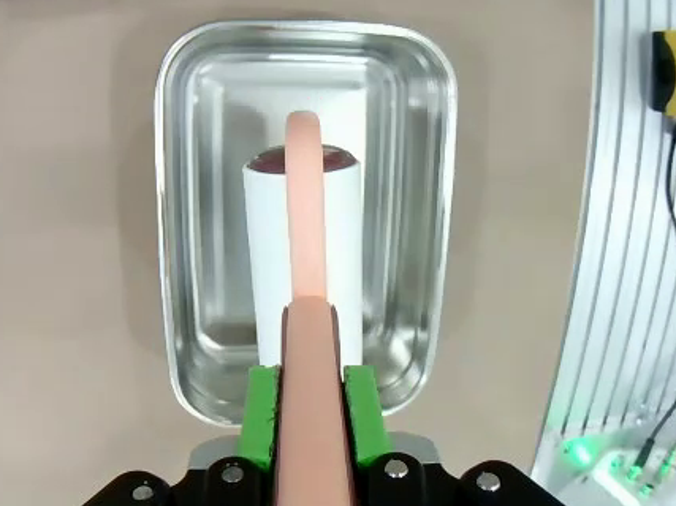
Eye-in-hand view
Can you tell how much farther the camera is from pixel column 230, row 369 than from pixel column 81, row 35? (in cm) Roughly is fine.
5
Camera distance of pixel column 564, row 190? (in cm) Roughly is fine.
33
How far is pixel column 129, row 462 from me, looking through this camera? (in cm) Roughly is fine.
32
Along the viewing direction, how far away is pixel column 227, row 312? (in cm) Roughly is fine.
30
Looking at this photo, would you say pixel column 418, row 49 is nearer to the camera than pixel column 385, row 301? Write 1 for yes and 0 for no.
1
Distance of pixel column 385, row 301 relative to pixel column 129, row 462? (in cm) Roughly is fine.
18
